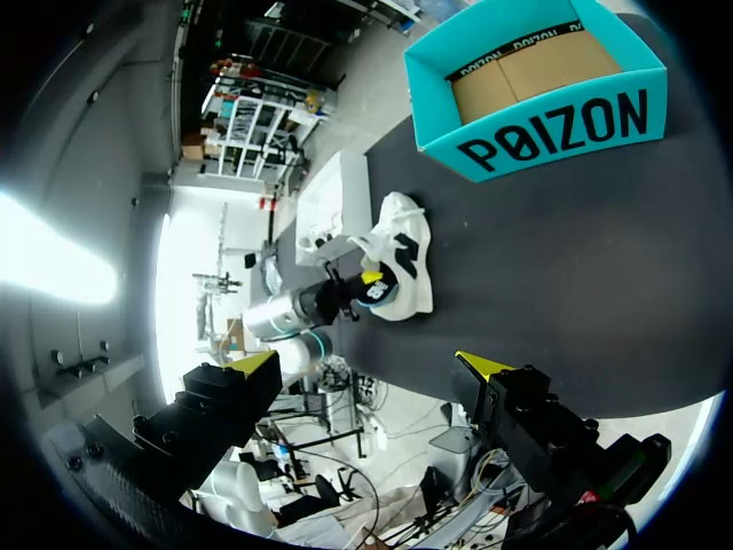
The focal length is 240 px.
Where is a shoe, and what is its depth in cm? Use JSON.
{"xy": [397, 287], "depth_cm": 47.2}
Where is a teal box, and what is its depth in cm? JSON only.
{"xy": [543, 142], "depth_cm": 23.9}
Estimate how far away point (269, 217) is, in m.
4.733
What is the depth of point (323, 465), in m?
2.675
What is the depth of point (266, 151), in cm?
363.7
